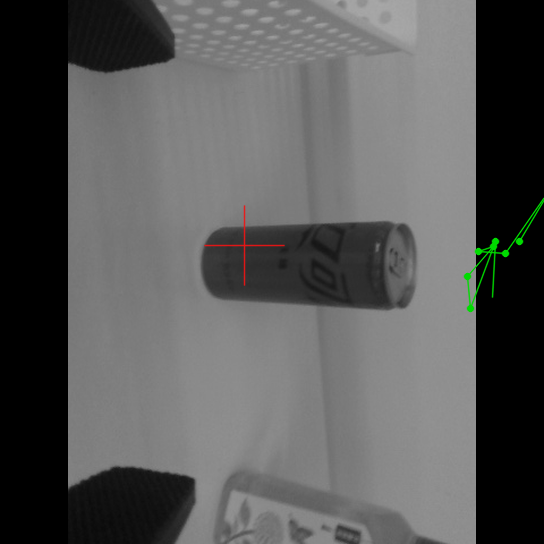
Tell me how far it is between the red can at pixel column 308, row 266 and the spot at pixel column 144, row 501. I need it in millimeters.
227 millimeters.

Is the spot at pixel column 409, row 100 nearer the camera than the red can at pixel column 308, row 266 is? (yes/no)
No.

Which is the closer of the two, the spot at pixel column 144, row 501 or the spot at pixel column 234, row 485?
The spot at pixel column 144, row 501.

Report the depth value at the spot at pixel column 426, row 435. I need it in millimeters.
551 millimeters.

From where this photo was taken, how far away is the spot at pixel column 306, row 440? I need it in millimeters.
520 millimeters.

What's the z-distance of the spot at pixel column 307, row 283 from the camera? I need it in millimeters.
326 millimeters.

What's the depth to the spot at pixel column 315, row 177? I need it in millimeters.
558 millimeters.

